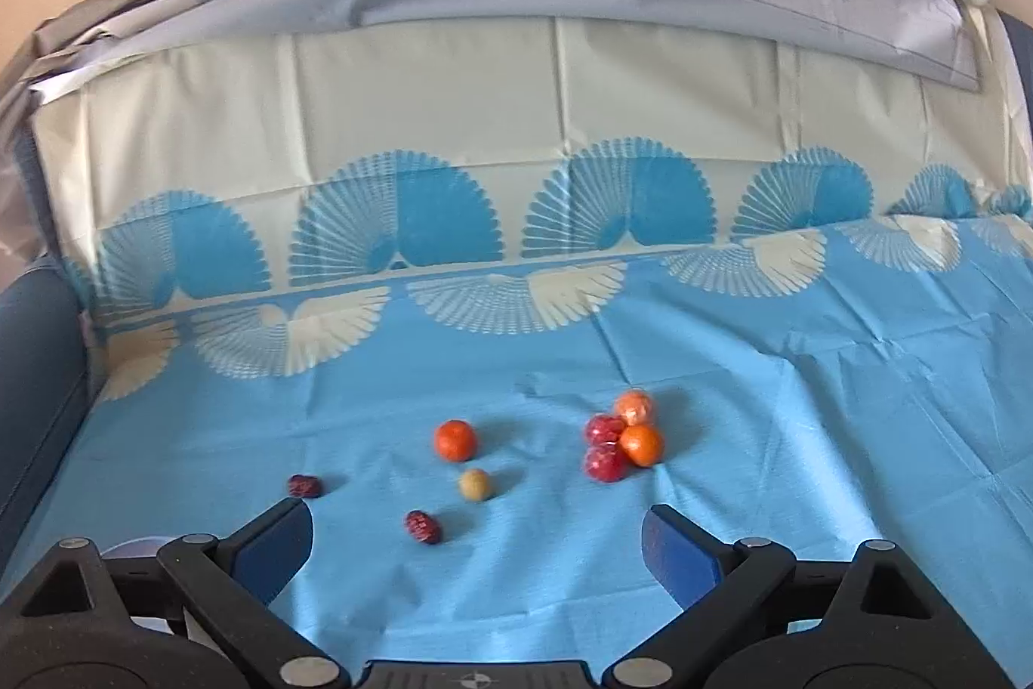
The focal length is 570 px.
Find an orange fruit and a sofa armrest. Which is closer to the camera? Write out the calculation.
Orange fruit: pixel (639, 440), depth ≈ 43.7 cm
Sofa armrest: pixel (19, 372), depth ≈ 50.5 cm
Comparison: 43.7 < 50.5
Closer: orange fruit
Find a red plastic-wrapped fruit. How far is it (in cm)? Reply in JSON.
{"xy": [605, 464], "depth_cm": 43.2}
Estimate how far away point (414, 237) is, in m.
0.68
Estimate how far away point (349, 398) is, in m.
0.56
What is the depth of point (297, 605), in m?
0.38
